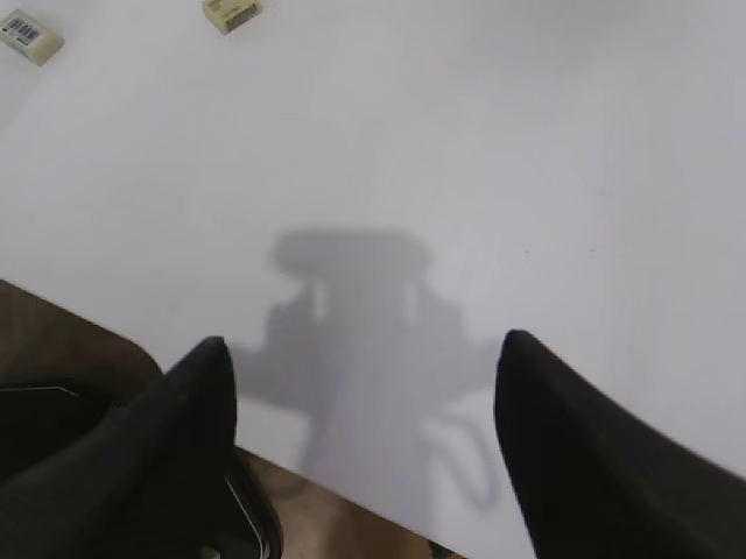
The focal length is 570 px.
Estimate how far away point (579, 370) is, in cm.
31.7
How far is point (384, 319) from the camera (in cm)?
31.7
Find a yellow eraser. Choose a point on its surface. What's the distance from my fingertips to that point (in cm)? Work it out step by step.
Where the fingertips would meet: at (369, 378), depth ≈ 12.1 cm
Yellow eraser: at (21, 32), depth ≈ 34.8 cm
Forward = object depth - fingertip depth = 34.8 - 12.1 = 22.7 cm
Right of the fingertips ≈ -21.3 cm
Down from the fingertips ≈ -16.2 cm
Distance = √(forward² + right² + down²) = √(22.7² + (-21.3)² + (-16.2)²) = 35.1 cm
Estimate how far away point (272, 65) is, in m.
0.366
